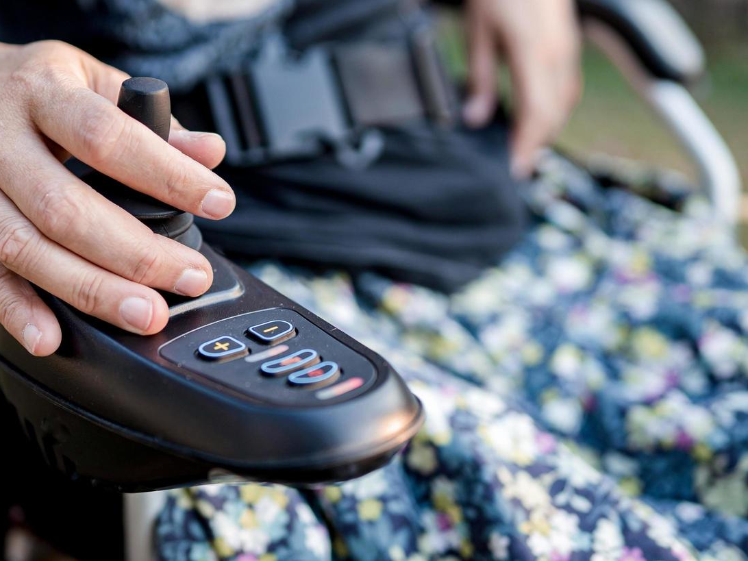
| the button panel recess at <272, 359> range from camera | 44 centimetres. |
| the button panel recess at <272, 359> → the black plastic casing at <192, 409> length | 4 centimetres. |
| estimated depth of pixel <25, 183> | 46 centimetres. |
| depth reading for the black plastic casing at <192, 409> | 42 centimetres. |
